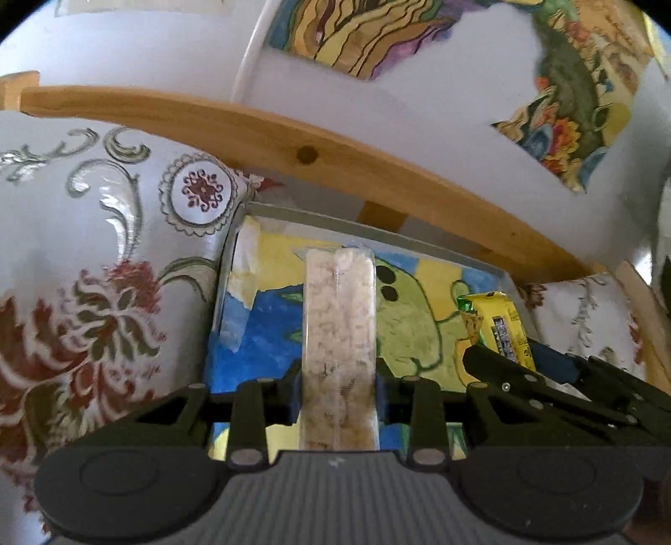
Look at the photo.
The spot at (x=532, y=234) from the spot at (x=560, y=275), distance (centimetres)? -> I'd say 11.9 cm.
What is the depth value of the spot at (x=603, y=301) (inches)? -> That's 12.7 in.
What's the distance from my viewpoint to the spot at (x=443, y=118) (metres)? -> Around 0.319 m.
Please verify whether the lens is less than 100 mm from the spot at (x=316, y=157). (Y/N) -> N.
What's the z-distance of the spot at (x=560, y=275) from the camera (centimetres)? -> It's roughly 41.4 cm from the lens.
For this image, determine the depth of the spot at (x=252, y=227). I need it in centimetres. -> That's 27.1 cm.
